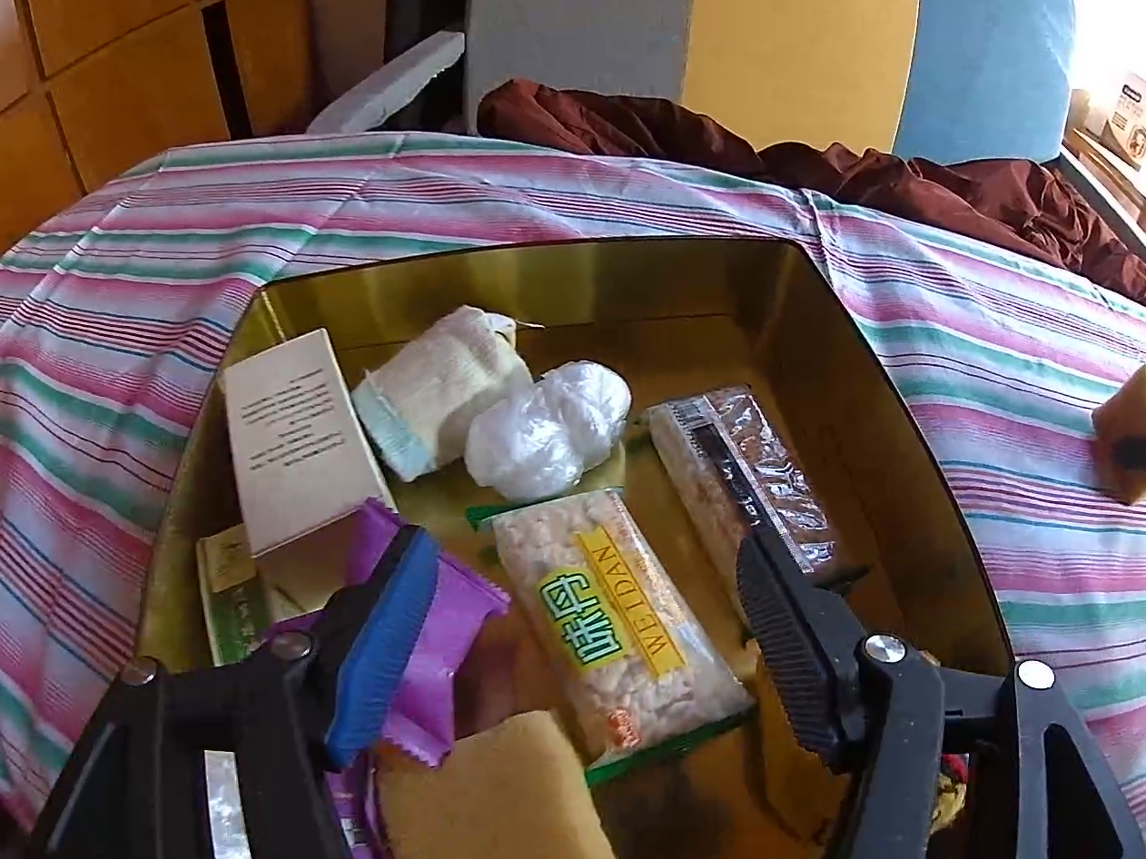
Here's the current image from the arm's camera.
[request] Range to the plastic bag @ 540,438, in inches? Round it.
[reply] Estimated at 8 in.
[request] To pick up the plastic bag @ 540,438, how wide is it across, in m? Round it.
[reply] Close to 0.04 m.
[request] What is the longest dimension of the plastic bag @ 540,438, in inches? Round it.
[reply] 3 in or so.
